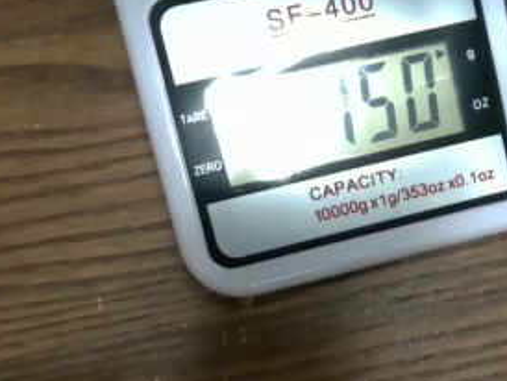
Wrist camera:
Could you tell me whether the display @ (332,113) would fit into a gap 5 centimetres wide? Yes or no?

Yes

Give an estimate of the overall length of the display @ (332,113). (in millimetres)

52 millimetres

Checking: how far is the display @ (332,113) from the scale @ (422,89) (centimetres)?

2.0 centimetres

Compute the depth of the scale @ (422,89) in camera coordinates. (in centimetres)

12.8 centimetres

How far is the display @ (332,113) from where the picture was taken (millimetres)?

126 millimetres

